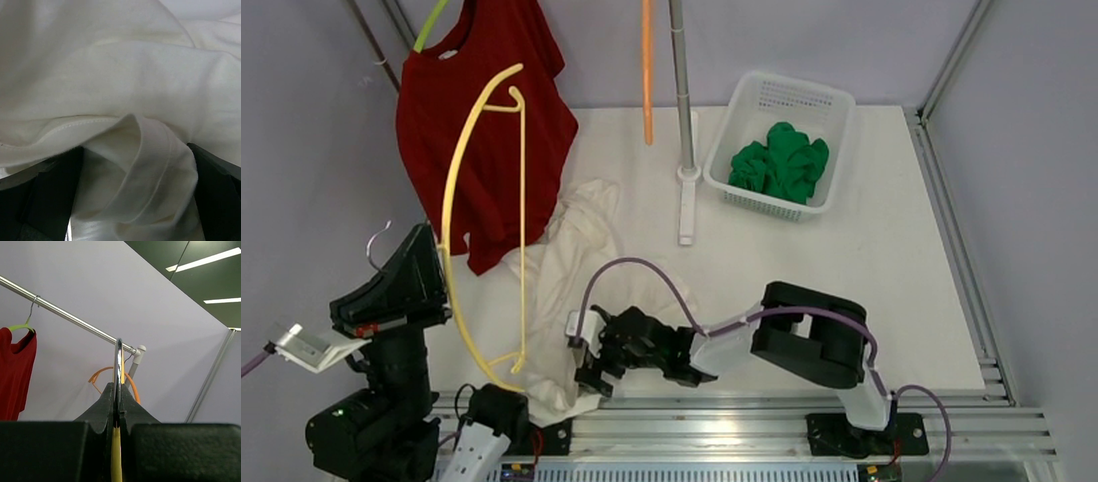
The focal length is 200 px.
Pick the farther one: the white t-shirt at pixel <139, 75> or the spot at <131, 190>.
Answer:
white t-shirt at pixel <139, 75>
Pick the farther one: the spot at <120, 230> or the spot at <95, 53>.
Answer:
spot at <95, 53>
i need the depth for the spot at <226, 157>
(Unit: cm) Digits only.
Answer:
13.5
